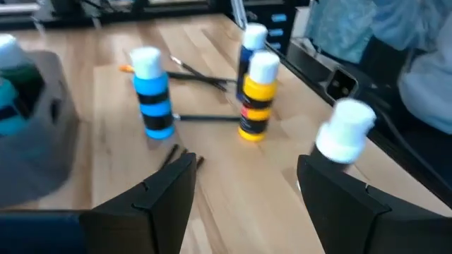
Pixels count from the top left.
Let me check the distance from the small blue bottle near (150, 77) to the white cap near (145, 56). Give it in mm. Answer in a sentence.
The vector from the small blue bottle near (150, 77) to the white cap near (145, 56) has a length of 19 mm.
What depth would a depth sensor at the camera report for the small blue bottle near (150, 77)? Give it in mm. Answer in a sentence.
From the viewpoint of this photo, the small blue bottle near (150, 77) is 212 mm away.
What's the grasp width for the small blue bottle near (150, 77)? Give it in mm. Answer in a sentence.
A grasp on the small blue bottle near (150, 77) requires a jaw opening of about 30 mm.
